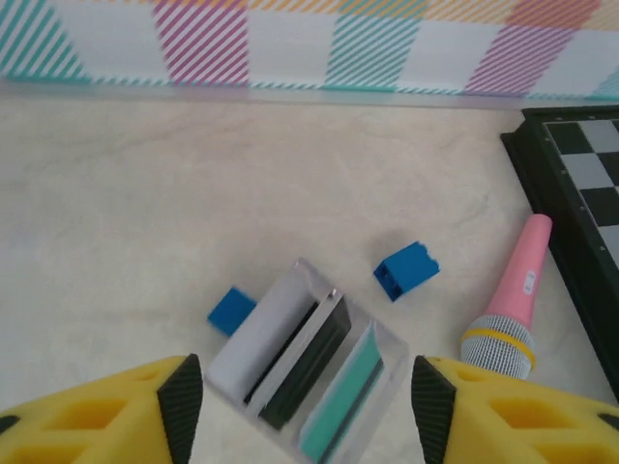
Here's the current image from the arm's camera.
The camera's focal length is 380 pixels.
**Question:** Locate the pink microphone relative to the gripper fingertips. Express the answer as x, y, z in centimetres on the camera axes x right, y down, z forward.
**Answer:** (16.4, 2.5, 20.4)

